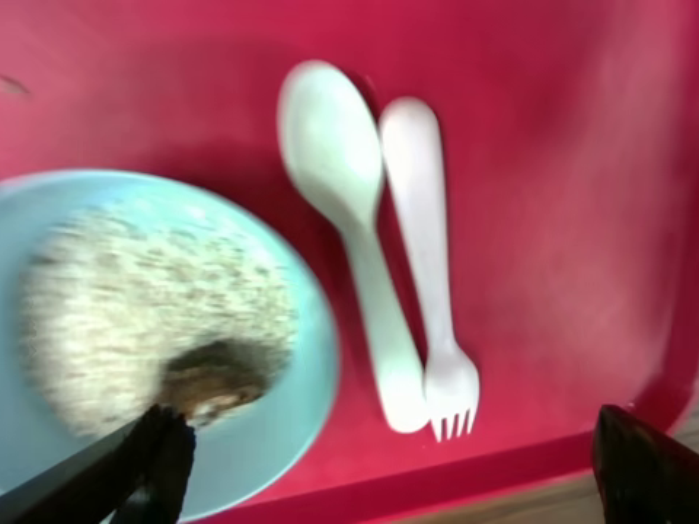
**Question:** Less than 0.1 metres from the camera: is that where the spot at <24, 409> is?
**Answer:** No

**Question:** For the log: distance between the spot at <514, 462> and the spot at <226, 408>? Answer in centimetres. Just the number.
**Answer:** 15.0

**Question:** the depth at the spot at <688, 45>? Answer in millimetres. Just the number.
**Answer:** 171

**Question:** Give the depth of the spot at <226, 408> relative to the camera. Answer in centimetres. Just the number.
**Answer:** 17.8

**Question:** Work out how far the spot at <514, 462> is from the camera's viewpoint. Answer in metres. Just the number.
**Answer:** 0.234

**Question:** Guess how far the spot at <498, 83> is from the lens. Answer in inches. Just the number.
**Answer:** 6.6

